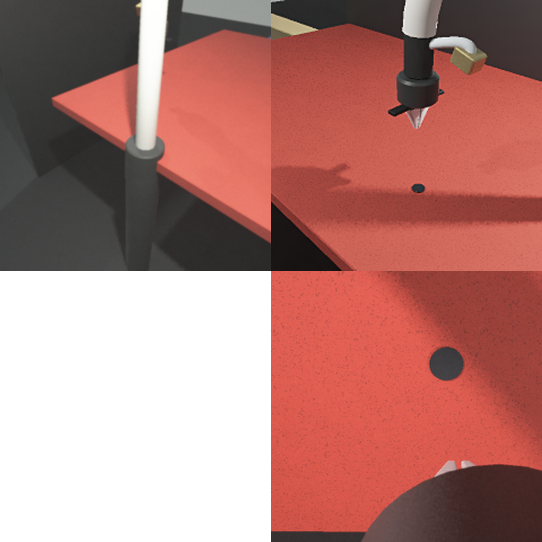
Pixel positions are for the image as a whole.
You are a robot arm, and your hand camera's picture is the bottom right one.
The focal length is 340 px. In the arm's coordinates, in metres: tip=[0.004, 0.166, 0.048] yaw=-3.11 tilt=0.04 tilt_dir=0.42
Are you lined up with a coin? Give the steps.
Coin: pixel (446, 363)
Where the gripper would land: (444, 379)
Gap right in the picture ≈ 0.000 m
Gap up in the picture ≈ 0.011 m
Picture right, in the arm's axes = (cos(yaw), sin(yaw)) = (cos(-3.11), sin(-3.11)) = (-1.000, -0.032)
Picture up, in the arm's axes = (-sin(yaw), cos(yaw)) = (0.032, -1.000)
Move = gap right × picture right + gap up × picture up = 0.000 × (-1.000, -0.032) + 0.011 × (0.032, -1.000) = (0.000, -0.011) m
Target = tip + move = (0.004, 0.166) + (0.000, -0.011) = (0.004, 0.155) m
Length of the move = √(0.000² + (-0.011)²) = 0.011 m
Lined up (within 0.02 m)? 0.011 < 0.02, so yes
